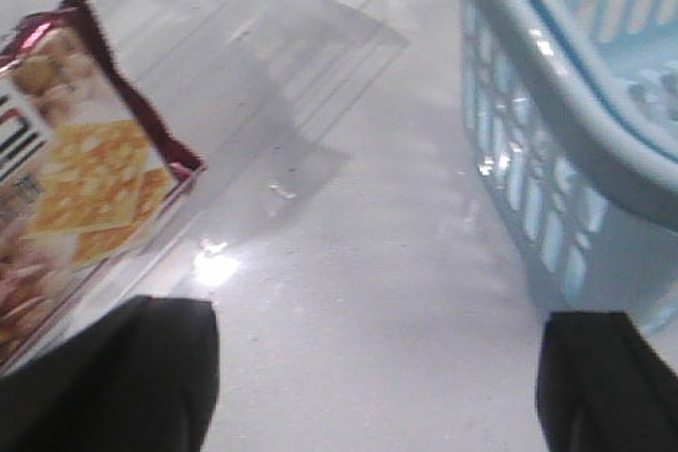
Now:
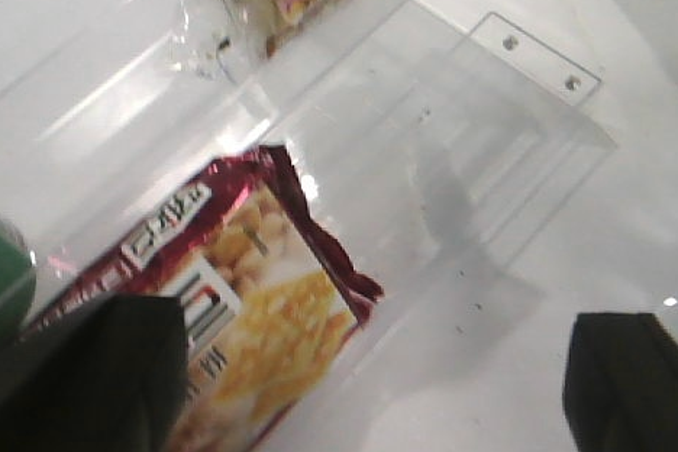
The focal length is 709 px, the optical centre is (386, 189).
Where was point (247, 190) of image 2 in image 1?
[50, 26]
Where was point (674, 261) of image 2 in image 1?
[456, 120]
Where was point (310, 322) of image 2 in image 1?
[127, 172]
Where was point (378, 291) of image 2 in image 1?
[200, 164]
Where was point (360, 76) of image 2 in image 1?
[186, 12]
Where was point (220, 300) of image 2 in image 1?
[31, 126]
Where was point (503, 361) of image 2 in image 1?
[316, 210]
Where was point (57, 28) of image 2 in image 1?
out of view
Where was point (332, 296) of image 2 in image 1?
[148, 151]
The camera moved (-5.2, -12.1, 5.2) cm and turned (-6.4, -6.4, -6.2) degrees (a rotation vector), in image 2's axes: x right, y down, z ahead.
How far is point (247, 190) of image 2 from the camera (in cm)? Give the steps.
Same point in image 1: (50, 26)
Lens distortion: small
Without the rotation = (50, 26) rotated by (6.4, 6.4, 6.2) degrees = (156, -82)
Parallax in y = -82 - 190 = -272 px
Pixels from centre = -82 - 189 = -271 px
Depth = (focal length * move down - pixels from centre * move ahead) / parallax = (709 * (-12.1) - (-271) * 5.2) / (-272) = (-8578.9 - (-1409.2)) / (-272) = -7169.7 / (-272) = 26.4 cm
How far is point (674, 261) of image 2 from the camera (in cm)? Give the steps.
Same point in image 1: (456, 120)
Lens distortion: small
Without the rotation = (456, 120) rotated by (6.4, 6.4, 6.2) degrees = (551, 50)
Parallax in y = 50 - 261 = -211 px
Pixels from centre = 50 - 189 = -139 px
Depth = (focal length * move down - pixels from centre * move ahead) / parallax = (709 * (-12.1) - (-139) * 5.2) / (-211) = (-8578.9 - (-722.8)) / (-211) = -7856.1 / (-211) = 37.2 cm
